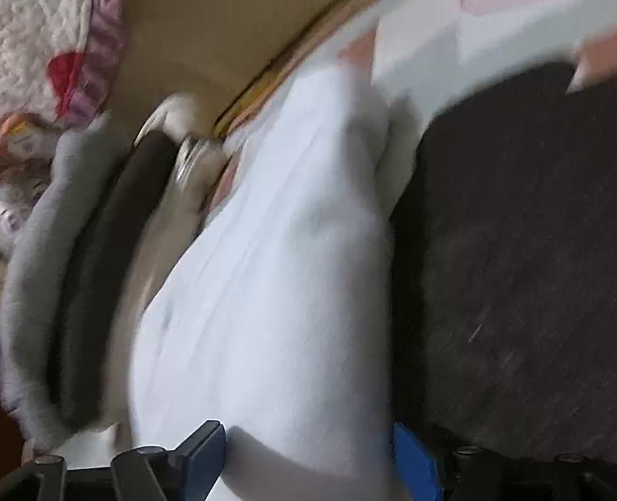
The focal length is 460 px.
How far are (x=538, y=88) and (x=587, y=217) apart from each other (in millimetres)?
63

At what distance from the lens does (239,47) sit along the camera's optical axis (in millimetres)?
497

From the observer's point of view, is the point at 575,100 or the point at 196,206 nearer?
the point at 575,100

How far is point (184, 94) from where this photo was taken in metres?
0.588

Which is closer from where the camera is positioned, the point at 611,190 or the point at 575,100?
the point at 611,190

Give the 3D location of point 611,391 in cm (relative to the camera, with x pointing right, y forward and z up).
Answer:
(7.9, 9.8, -3.3)

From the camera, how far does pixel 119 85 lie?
1.883 feet

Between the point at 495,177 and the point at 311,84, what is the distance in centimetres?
10.1

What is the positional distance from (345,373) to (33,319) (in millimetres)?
350

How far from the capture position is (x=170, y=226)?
1.548 ft

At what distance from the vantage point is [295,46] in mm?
457

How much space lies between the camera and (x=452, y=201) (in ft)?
0.580

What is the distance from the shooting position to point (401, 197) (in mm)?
207

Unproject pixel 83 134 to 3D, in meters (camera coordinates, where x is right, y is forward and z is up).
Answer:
(-0.240, 0.453, 0.134)

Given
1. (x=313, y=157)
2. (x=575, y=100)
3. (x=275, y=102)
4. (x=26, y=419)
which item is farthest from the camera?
(x=275, y=102)

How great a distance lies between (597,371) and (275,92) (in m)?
0.412

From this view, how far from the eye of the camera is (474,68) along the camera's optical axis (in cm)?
19.7

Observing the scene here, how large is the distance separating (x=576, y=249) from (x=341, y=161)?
0.311ft

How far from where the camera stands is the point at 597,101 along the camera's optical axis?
0.132 meters

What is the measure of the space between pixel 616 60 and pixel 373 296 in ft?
0.412

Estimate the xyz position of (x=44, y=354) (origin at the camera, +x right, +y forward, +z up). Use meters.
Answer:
(-0.244, 0.372, -0.088)

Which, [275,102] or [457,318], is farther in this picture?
[275,102]

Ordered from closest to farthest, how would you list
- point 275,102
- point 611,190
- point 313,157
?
point 611,190
point 313,157
point 275,102
